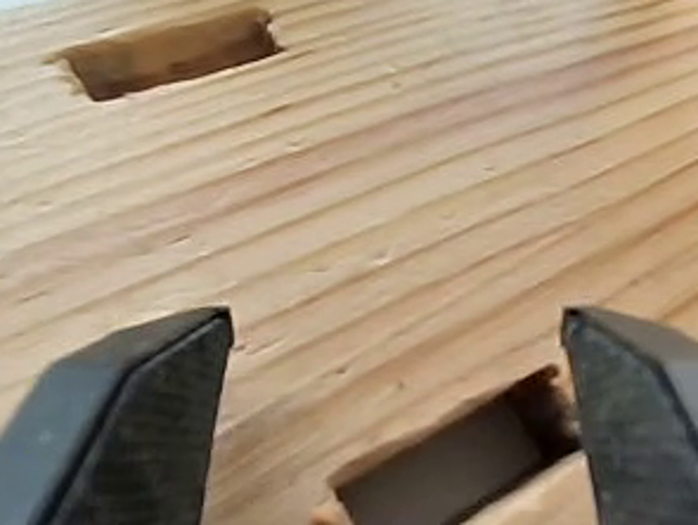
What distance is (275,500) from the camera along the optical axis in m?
0.097

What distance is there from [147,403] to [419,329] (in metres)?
0.047

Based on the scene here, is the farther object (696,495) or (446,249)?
(446,249)

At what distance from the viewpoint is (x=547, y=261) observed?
12.2 centimetres

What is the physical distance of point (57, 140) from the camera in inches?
5.12

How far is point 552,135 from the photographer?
140mm

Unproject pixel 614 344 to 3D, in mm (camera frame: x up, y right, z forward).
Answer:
(-9, 30, 77)

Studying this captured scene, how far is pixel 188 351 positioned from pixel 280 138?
5.5 cm

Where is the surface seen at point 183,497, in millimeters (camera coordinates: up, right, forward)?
(-28, -19, 87)

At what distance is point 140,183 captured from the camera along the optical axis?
0.126 metres

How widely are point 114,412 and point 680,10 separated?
0.524 ft

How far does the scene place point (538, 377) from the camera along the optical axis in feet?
0.362

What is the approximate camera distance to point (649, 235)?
0.415 ft

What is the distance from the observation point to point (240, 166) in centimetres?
13.0

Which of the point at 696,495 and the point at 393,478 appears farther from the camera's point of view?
the point at 393,478

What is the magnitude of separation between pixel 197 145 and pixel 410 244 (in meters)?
0.042

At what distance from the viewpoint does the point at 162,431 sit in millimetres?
82

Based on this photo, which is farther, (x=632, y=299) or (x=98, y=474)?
(x=632, y=299)

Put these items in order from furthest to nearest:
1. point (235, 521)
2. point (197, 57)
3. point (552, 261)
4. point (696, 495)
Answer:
1. point (197, 57)
2. point (552, 261)
3. point (235, 521)
4. point (696, 495)

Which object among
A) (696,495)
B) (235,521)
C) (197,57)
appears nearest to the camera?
(696,495)

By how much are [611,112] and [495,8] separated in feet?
0.125

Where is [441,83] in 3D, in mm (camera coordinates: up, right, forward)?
(36, 19, 146)
